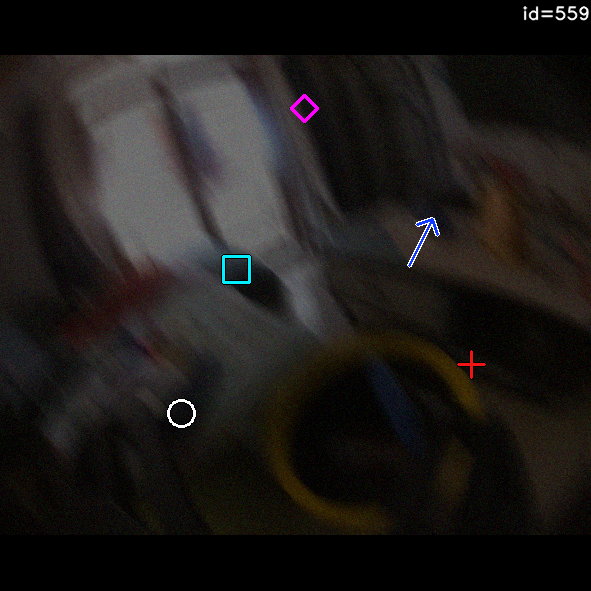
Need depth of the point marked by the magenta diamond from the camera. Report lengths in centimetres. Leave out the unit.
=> 148.8
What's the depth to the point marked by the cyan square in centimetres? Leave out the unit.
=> 95.8
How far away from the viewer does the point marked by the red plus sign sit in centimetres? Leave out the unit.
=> 65.3
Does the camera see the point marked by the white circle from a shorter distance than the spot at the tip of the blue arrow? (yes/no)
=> Yes.
